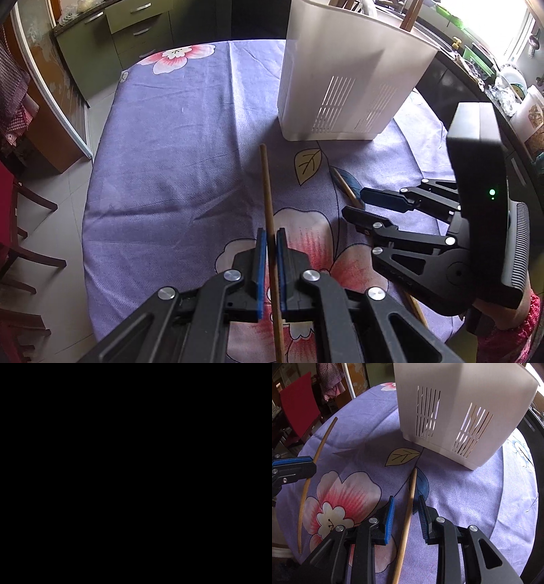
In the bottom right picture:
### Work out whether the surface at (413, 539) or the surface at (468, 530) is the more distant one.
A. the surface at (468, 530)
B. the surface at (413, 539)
B

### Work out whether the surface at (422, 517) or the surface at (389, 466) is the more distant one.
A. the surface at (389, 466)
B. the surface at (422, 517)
A

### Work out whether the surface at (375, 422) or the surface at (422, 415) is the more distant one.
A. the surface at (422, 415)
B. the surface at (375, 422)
B

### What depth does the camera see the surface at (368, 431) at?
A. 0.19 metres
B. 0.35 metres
A

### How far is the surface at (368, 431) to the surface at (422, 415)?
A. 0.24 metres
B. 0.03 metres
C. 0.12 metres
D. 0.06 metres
C

